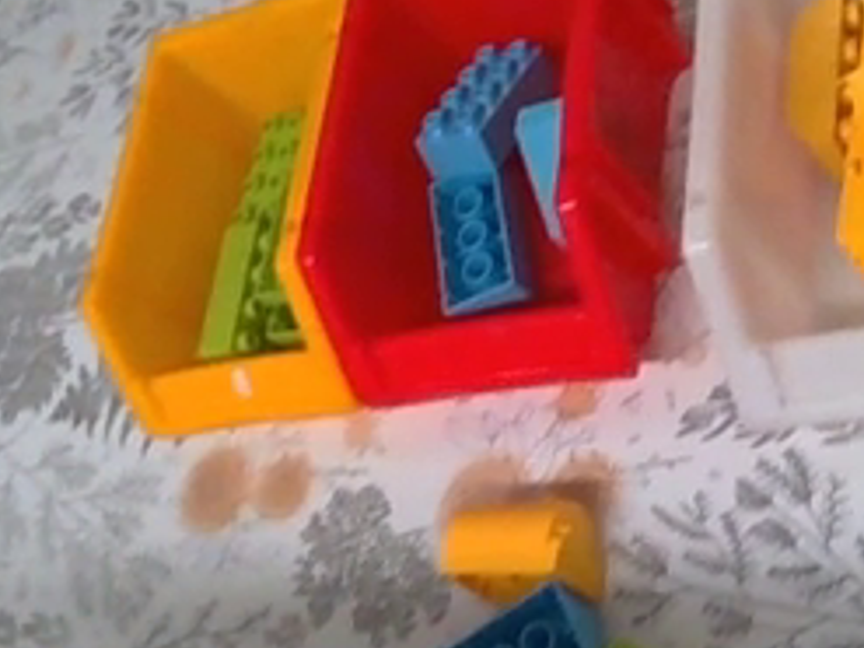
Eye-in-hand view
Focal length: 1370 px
What 3D move in camera directions (left/right, up/down, forward/back) takes the red bin at 484,352 to the position of the orange brick at 519,544? Report lengths in millimetres. Roughly is fine. 12 mm to the right, 66 mm down, 35 mm back
Quick check: is the orange brick at 519,544 less than 13 mm wide? No
Could you work out how the yellow bin at 141,285 must move to reach the orange brick at 519,544, in terms of the camera's left/right, up/down and forward/back? Report lengths in millimetres. Roughly is fine. 161 mm to the right, 97 mm down, 133 mm back
